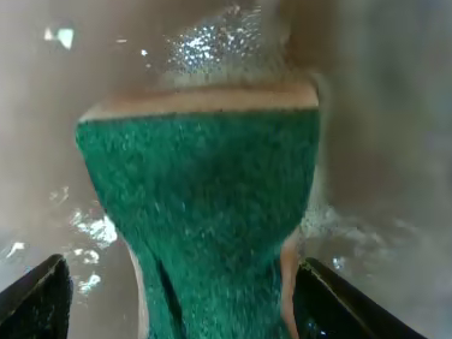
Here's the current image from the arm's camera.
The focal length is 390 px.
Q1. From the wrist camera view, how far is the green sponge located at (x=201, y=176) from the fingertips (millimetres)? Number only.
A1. 27

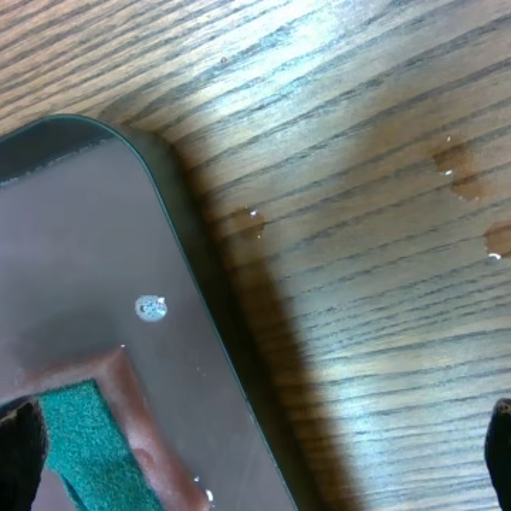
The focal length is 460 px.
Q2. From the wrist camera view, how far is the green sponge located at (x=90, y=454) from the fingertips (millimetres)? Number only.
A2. 140

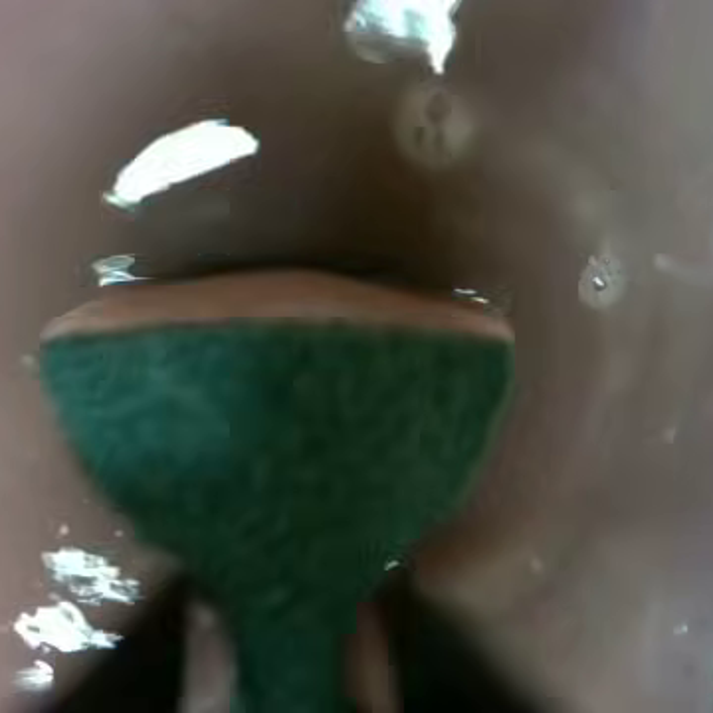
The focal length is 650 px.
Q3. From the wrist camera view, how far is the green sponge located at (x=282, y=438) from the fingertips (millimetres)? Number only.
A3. 31

